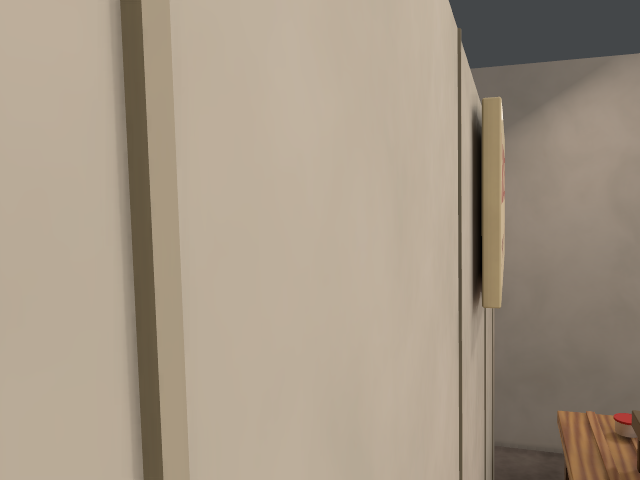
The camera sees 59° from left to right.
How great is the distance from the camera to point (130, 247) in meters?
0.117

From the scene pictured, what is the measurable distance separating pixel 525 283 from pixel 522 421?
920mm

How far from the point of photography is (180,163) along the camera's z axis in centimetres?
13.4

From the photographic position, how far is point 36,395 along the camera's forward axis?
0.307 feet

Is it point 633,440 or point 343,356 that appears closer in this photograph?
point 343,356

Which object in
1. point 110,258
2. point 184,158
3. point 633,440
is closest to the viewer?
point 110,258

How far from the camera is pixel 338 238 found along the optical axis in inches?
10.21

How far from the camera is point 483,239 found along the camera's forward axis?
3.965ft

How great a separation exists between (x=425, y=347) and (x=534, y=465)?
3.463 metres

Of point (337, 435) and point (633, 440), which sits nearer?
point (337, 435)

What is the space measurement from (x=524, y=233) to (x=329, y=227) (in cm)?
361.2

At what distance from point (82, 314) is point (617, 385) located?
4.004 meters

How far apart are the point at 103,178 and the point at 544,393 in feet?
13.053

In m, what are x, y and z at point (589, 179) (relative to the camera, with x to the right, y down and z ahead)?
(1.663, -0.373, 3.467)

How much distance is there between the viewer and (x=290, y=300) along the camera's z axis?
202 millimetres

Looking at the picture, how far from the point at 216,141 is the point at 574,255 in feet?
12.306

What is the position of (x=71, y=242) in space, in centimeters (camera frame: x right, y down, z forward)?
(-4.5, 0.0, 10.1)

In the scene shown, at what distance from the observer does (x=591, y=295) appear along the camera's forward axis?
3.516 metres

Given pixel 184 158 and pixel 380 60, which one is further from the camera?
pixel 380 60

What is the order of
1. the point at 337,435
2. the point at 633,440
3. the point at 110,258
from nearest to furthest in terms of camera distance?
the point at 110,258, the point at 337,435, the point at 633,440

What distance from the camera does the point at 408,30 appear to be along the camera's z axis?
1.438 ft

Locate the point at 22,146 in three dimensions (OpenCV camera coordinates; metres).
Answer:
(-0.048, -0.015, 0.091)

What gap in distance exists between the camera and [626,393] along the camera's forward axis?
3498mm
